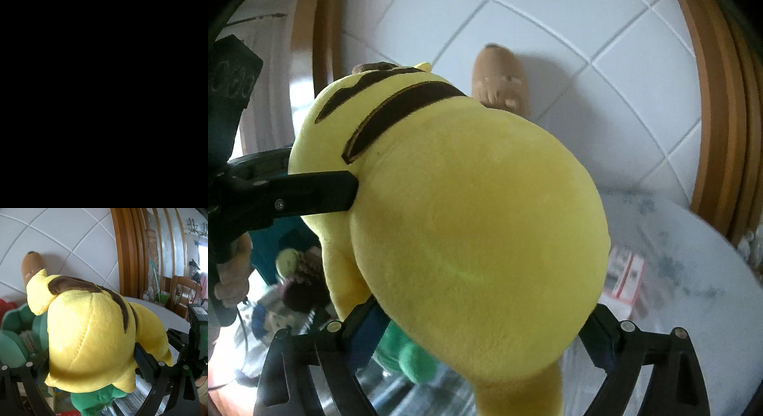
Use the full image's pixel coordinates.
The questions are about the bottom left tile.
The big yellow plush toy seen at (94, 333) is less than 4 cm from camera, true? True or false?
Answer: false
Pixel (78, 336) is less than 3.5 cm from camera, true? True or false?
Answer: false
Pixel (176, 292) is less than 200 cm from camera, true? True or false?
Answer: true
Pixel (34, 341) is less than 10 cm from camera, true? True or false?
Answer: false
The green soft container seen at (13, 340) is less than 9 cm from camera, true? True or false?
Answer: false
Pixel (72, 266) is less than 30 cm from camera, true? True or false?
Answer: false
